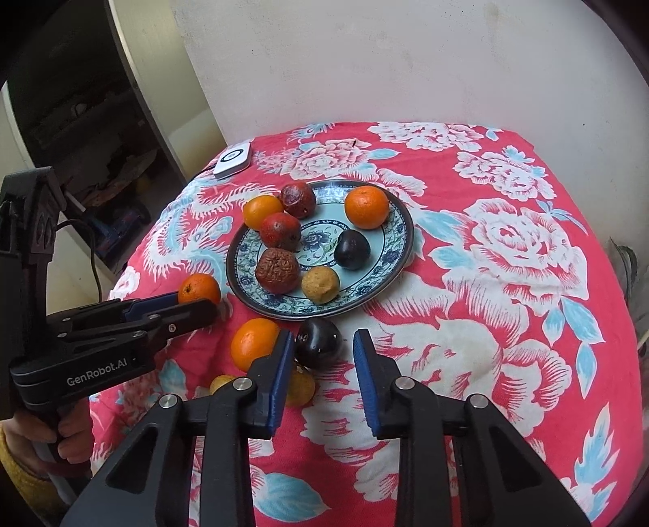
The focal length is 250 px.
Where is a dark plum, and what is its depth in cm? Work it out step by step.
Pixel: (319, 343)
Endpoints: (311, 369), (324, 319)
Span in the image = √((324 − 311)² + (369 − 319)²) = 52 px
Actual span ≈ 2.8 cm
Distance from the camera = focal length × actual span / span in the image = 250 × 2.8 / 52 = 13.5 cm
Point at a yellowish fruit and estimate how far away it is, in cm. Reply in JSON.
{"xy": [300, 386], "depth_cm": 11.3}
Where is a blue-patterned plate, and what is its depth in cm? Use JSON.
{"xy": [401, 226], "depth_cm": 17.9}
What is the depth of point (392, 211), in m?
0.192
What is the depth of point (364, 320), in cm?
15.2
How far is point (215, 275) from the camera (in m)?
0.208
